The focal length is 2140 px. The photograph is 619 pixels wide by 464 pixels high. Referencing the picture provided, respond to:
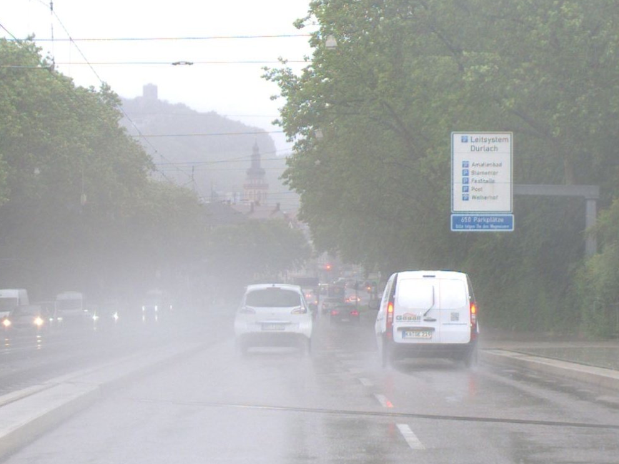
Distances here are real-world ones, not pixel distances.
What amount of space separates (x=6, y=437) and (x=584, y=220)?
54.0 meters

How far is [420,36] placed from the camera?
68852 mm

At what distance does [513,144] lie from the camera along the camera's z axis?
218 ft

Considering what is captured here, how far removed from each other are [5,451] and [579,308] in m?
54.1

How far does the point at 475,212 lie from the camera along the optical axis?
66.3m

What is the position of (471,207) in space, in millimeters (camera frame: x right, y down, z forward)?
(4999, -771, 66022)

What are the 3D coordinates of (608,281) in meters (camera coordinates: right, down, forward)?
(8.94, 1.48, 64.04)

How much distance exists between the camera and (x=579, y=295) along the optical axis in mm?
68928

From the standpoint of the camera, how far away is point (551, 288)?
76636 mm

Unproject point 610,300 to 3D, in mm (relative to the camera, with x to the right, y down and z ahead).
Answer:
(8991, 2045, 63807)

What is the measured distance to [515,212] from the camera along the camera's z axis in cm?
6629

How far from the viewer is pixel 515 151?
6636 centimetres

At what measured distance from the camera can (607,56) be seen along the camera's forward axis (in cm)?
6497

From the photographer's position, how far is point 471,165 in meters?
66.0
